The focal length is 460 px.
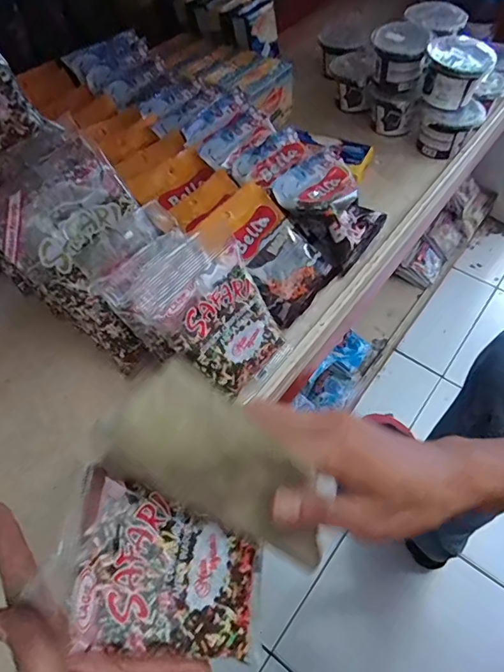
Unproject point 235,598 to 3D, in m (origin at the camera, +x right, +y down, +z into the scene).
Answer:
(-0.009, 0.146, 0.256)

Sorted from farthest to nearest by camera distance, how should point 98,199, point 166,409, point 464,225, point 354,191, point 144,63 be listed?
1. point 464,225
2. point 144,63
3. point 354,191
4. point 98,199
5. point 166,409

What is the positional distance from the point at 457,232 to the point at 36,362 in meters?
0.97

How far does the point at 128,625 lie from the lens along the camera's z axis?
0.24 meters

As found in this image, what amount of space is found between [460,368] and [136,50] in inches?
31.67

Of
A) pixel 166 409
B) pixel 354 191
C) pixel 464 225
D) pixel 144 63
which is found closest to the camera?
pixel 166 409

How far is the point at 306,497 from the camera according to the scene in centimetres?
23.6

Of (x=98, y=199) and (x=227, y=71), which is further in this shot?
(x=227, y=71)

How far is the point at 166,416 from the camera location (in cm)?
22.1

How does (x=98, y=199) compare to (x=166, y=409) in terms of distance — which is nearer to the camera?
(x=166, y=409)

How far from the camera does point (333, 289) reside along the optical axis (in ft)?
1.47

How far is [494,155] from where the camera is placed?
113.2 centimetres

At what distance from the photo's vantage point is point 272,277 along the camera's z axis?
0.41m

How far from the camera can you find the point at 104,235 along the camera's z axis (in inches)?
15.05

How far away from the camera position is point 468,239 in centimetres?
109.3

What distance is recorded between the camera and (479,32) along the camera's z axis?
626 mm

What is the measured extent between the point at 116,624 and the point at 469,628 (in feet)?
2.46

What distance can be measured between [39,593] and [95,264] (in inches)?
9.27

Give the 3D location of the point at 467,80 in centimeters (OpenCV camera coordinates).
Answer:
(22.5, -26.6, 48.2)

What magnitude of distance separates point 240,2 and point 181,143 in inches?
9.64

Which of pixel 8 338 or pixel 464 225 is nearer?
pixel 8 338

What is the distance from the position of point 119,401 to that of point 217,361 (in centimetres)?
9.7

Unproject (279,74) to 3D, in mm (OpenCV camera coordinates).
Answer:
(32, -310, 547)
